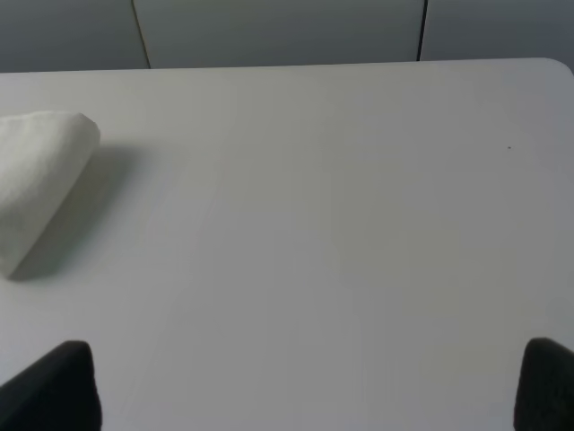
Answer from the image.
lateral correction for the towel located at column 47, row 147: left
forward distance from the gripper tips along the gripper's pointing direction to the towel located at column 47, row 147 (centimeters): 37.3
